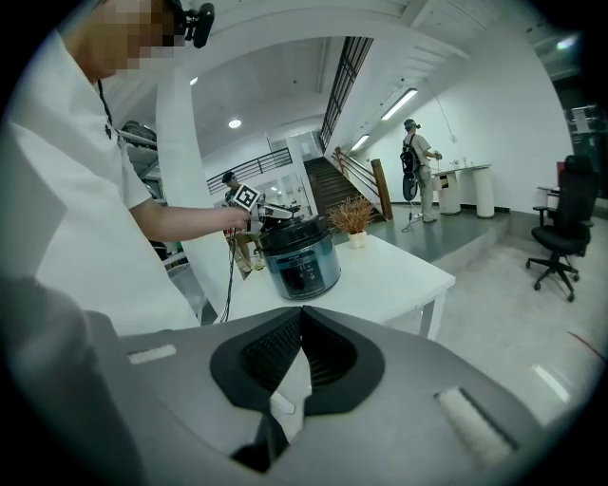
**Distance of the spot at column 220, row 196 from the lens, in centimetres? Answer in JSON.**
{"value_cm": 609.0}

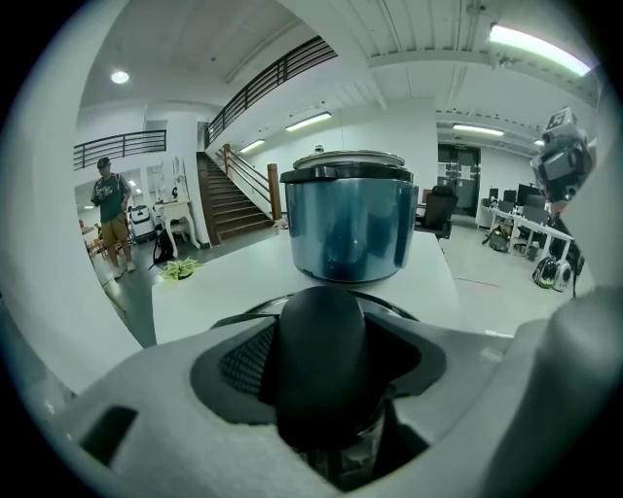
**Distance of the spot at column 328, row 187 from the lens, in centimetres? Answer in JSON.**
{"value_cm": 17.9}

